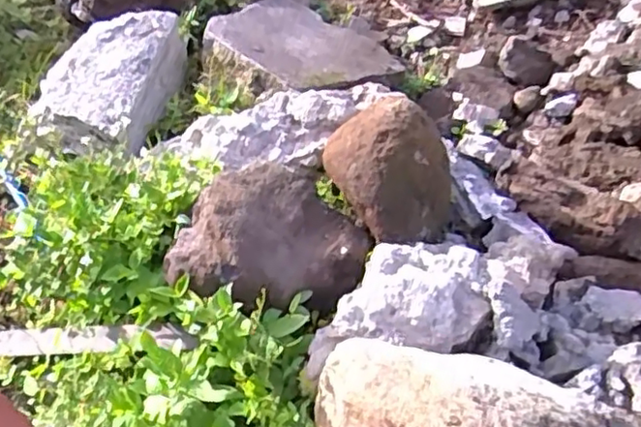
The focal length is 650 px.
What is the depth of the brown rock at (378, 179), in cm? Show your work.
Edge pixels: (390, 97), (391, 243)
True span: about 24.7 cm
Span in the image = sqrt((391 - 390)^2 + (243 - 97)^2) = 146 px
Distance = focal length * true span / span in the image = 650 * 24.7 / 146 = 110.0 cm
